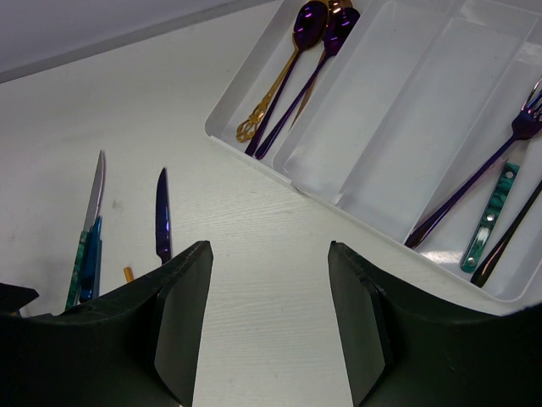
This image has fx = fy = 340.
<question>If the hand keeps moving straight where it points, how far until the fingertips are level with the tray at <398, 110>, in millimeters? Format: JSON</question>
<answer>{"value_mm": 241}</answer>
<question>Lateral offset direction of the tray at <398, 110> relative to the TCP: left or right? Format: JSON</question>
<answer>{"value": "right"}</answer>
